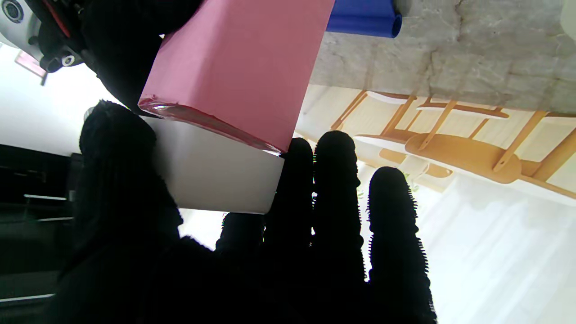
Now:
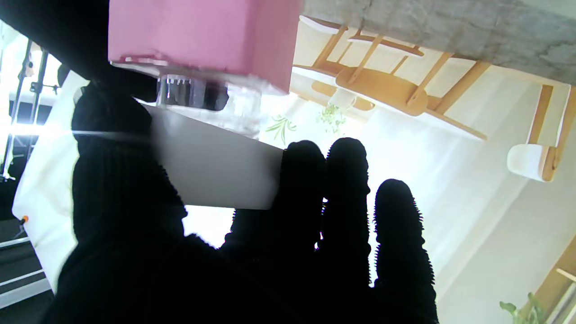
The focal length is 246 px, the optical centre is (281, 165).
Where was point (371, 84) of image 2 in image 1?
[445, 149]
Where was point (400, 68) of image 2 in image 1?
[480, 131]
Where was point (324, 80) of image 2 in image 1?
[392, 148]
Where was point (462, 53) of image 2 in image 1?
[560, 111]
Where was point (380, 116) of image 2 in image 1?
[461, 184]
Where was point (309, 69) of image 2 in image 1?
[377, 138]
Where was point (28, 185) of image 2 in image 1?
hidden
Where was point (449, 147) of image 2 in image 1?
[562, 223]
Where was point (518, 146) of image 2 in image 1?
out of view
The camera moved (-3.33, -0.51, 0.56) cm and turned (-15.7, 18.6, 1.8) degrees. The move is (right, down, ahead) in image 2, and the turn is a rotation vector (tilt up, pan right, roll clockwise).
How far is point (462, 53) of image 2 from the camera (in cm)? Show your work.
In image 1: (560, 111)
Lens distortion: too large to triangulate
Estimated depth: about 39.3 cm
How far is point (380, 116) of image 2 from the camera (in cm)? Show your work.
In image 1: (461, 184)
Lens distortion: small
With the camera's turn undone = (461, 184) rotated by (15.7, -18.6, -1.8) degrees = (360, 114)
Disparity in x = 360 - 380 = -20 px
Pixels from centre = 360 - 281 = 79 px
Depth = (focal length * move right - pixels from centre * move ahead) / disparity = (246 * (-3.33) - 79 * 0.56) / (-20) = (-819.18 - 44.24) / (-20) = -863.42 / (-20) = 43.2 cm
